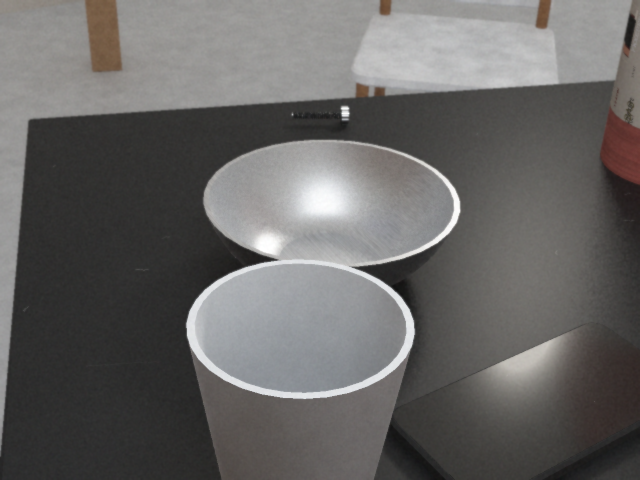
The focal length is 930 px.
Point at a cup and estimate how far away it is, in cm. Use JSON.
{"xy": [299, 352], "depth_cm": 40.2}
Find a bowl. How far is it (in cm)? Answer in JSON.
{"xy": [332, 207], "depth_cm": 58.6}
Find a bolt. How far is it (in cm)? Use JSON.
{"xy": [326, 115], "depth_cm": 71.3}
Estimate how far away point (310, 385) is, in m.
0.408
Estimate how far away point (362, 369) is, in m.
0.391
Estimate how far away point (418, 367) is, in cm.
47.5
